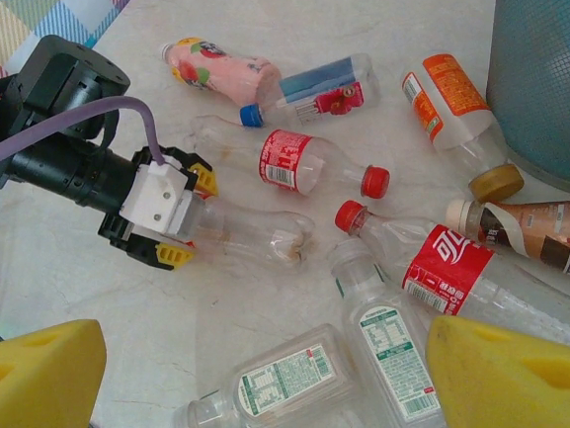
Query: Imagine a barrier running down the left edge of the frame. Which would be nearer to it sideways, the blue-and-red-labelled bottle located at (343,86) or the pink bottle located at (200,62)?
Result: The pink bottle.
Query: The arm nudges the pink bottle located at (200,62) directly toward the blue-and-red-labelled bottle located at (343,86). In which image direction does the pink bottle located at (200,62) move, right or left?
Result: Right.
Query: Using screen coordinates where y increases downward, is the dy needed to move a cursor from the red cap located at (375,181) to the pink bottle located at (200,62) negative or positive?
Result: Negative.
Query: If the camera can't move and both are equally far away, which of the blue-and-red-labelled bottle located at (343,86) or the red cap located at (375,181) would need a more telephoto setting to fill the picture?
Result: The red cap.
